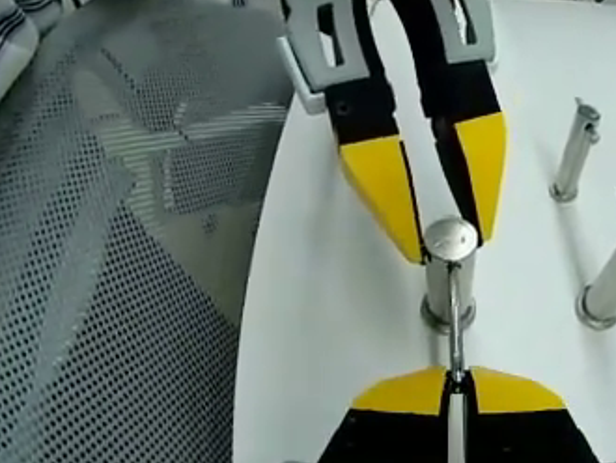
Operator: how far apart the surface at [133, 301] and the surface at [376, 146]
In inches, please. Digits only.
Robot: 7.0
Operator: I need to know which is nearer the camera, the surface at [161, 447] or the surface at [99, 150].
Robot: surface at [161, 447]
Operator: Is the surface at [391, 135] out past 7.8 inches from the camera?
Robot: No
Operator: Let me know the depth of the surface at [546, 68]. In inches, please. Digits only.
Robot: 11.0
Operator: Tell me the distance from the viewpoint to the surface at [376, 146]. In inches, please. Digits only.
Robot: 5.0
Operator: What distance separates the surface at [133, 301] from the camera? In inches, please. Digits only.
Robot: 8.8
